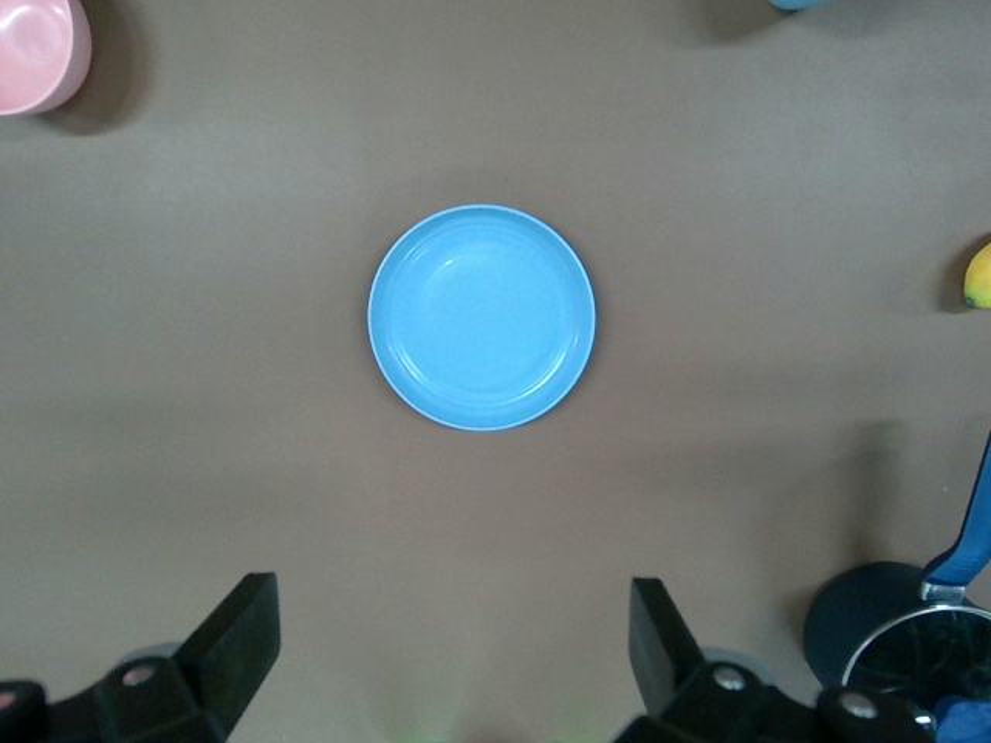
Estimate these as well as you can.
End effector frame, image vertical: up or down toward the light blue plate located at (x=480, y=305)?
For the fingers to point right at the light blue plate located at (x=480, y=305), the wrist-cam view says move up.
Still short of the light blue plate located at (x=480, y=305) after the jaws advance 30 centimeters straight ahead?
yes
